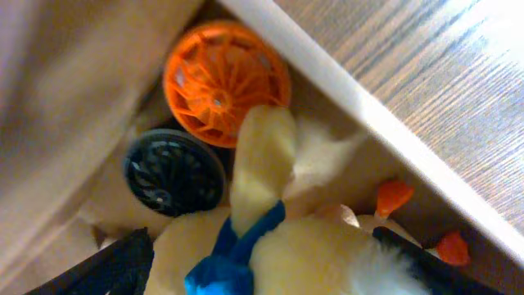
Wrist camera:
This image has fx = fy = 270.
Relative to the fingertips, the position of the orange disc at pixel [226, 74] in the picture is higher.
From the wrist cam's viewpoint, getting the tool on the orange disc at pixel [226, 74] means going up.
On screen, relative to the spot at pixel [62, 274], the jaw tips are higher.
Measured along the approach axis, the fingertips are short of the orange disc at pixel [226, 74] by 4 centimetres.
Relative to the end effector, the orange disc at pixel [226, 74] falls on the left.
